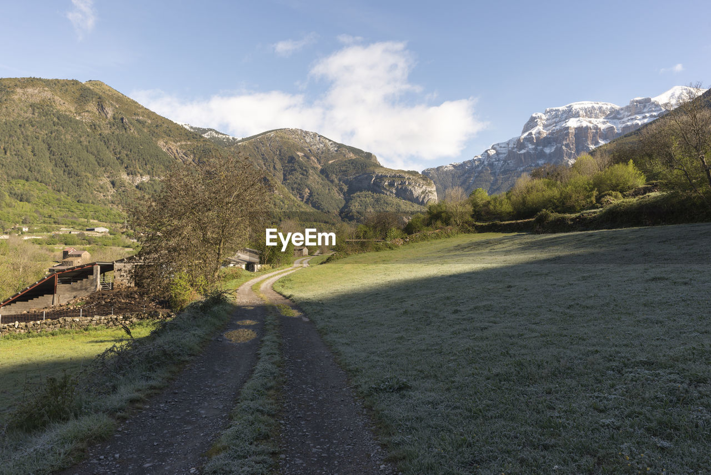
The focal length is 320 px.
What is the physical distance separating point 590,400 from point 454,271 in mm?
24526

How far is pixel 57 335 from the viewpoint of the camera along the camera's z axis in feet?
112

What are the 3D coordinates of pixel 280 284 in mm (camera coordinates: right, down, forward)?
(-10521, 6610, 44719)

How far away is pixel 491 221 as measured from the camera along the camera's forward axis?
77688 mm

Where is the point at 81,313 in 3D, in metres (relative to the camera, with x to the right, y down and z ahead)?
(-31.86, 8.81, 36.91)

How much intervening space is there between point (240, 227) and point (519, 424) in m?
31.8

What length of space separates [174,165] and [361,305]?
76.5 ft

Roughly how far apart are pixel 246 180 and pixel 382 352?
84.3 feet

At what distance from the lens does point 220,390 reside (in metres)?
10.3

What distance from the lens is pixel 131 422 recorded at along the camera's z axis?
25.9 ft

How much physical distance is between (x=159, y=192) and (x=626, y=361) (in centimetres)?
3705

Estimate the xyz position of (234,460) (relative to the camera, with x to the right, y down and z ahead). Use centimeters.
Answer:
(-229, 424, 603)

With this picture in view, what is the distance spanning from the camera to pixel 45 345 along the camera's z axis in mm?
29578

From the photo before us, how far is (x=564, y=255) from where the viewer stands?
1136 inches

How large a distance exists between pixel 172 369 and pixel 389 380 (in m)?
8.22

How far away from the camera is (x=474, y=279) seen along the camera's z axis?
990 inches

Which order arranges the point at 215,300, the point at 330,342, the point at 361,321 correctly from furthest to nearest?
1. the point at 215,300
2. the point at 361,321
3. the point at 330,342

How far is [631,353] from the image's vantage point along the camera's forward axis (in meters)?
8.67

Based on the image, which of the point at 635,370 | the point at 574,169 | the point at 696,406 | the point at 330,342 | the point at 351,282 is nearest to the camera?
the point at 696,406

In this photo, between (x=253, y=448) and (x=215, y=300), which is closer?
(x=253, y=448)

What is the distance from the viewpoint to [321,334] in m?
18.8

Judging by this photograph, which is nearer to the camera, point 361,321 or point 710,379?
point 710,379

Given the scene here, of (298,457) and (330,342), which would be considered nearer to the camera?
(298,457)
